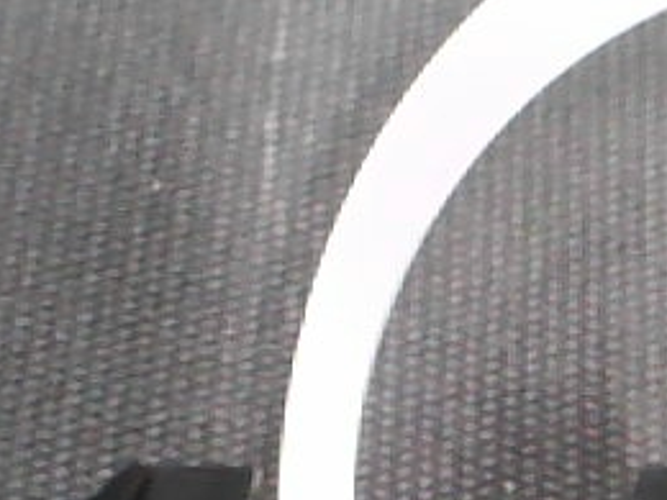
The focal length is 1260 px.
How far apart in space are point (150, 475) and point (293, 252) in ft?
0.205

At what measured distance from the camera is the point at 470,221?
0.548 ft

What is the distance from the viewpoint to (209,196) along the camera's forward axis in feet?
0.551

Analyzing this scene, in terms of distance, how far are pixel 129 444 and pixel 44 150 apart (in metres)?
0.040

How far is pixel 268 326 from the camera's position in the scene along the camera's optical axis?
6.43 inches

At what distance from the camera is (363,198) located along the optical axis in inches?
5.68

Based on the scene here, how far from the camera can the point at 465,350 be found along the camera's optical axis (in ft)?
0.534

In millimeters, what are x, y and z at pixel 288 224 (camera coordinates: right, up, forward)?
(-6, 3, 167)

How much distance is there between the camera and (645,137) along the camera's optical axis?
170 mm

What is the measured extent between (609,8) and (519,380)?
0.050m

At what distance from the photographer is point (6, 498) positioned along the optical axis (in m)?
0.157

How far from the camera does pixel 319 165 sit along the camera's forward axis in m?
0.169

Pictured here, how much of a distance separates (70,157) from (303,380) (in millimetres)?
51

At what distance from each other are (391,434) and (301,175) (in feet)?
0.119

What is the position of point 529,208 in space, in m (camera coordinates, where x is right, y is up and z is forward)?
(0.026, 0.006, 0.168)

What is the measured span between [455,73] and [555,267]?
0.106 ft

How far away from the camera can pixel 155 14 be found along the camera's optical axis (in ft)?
0.572

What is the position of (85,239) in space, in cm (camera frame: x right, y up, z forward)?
(-3.2, 0.1, 16.6)
